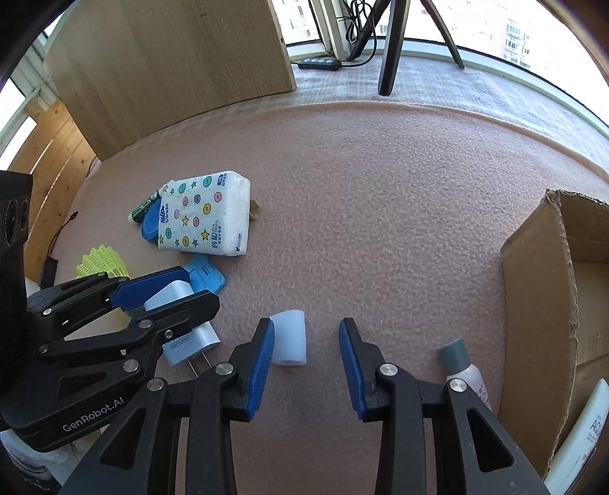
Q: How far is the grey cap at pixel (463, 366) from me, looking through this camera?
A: The camera sees the grey cap at pixel (463, 366) at a depth of 8.9 centimeters.
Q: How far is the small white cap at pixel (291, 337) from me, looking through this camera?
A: The camera sees the small white cap at pixel (291, 337) at a depth of 12.3 centimeters.
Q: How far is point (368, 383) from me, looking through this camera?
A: The camera sees point (368, 383) at a depth of 7.2 centimeters.
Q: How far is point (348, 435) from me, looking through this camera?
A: The camera sees point (348, 435) at a depth of 10.3 centimeters.
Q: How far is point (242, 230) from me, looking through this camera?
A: The camera sees point (242, 230) at a depth of 15.1 centimeters.
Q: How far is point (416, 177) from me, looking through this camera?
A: The camera sees point (416, 177) at a depth of 14.9 centimeters.
